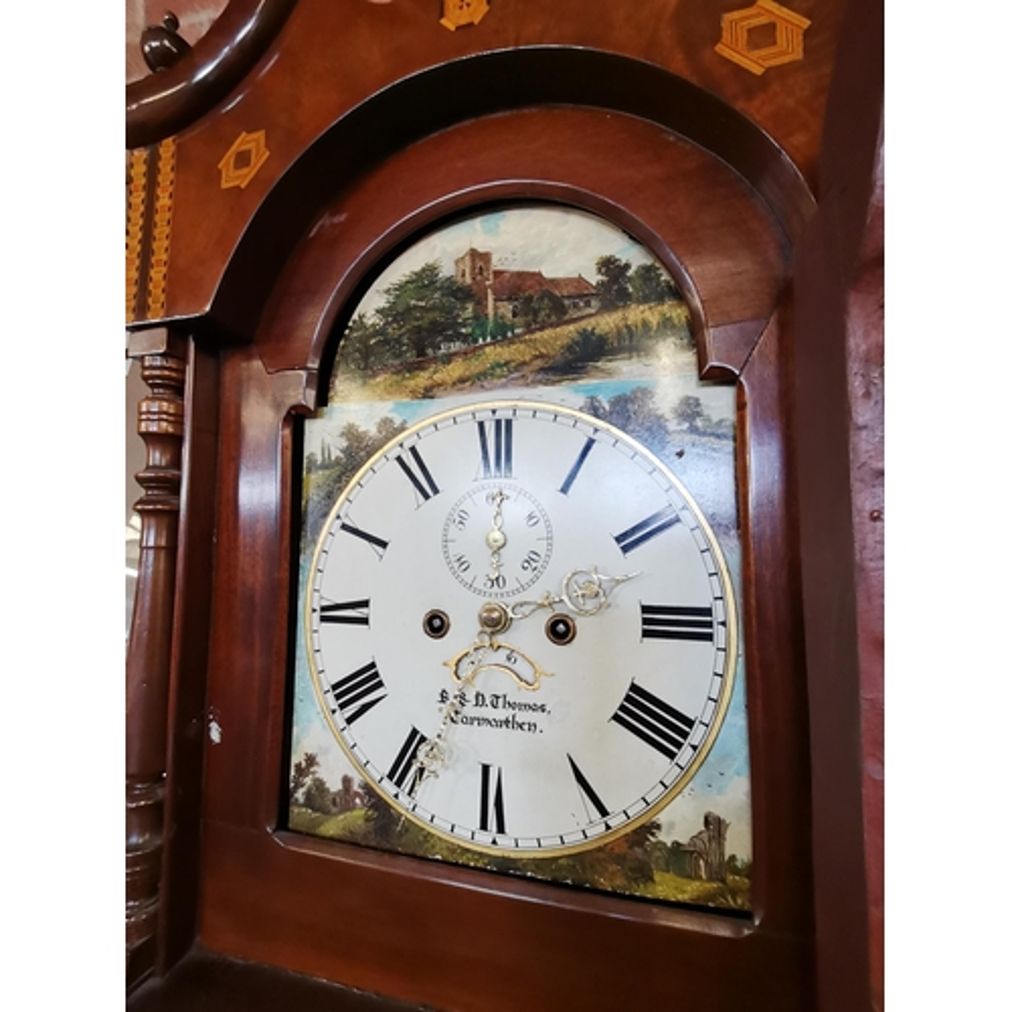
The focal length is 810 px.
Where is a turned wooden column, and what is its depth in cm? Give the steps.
Pixel: (150, 640)
Edges: (132, 980), (162, 330)
Apparent size = sqrt((162 - 132)**2 + (980 - 330)**2) = 651 px
Physical size ~ 48.6 cm
Distance from the camera = focal length * physical size / apparent size = 810 * 48.6 / 651 = 60.5 cm
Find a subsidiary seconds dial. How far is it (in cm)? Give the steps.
Pixel: (496, 539)
Edges: (492, 596), (500, 482)
Apparent size = sqrt((500 - 492)**2 + (596 - 482)**2) = 114 px
Physical size ~ 7.9 cm
Distance from the camera = focal length * physical size / apparent size = 810 * 7.9 / 114 = 56.1 cm
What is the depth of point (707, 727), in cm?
50.9
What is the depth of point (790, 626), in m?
0.498
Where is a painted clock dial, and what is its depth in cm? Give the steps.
Pixel: (523, 569)
Edges: (498, 211), (547, 879)
Apparent size = sqrt((547 - 498)**2 + (879 - 211)**2) = 670 px
Physical size ~ 46.0 cm
Distance from the camera = focal length * physical size / apparent size = 810 * 46.0 / 670 = 55.6 cm
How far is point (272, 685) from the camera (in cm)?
60.3
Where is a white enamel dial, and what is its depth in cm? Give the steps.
Pixel: (529, 644)
Edges: (444, 413), (598, 842)
Apparent size = sqrt((598 - 444)**2 + (842 - 413)**2) = 456 px
Physical size ~ 31.0 cm
Distance from the camera = focal length * physical size / apparent size = 810 * 31.0 / 456 = 55.1 cm
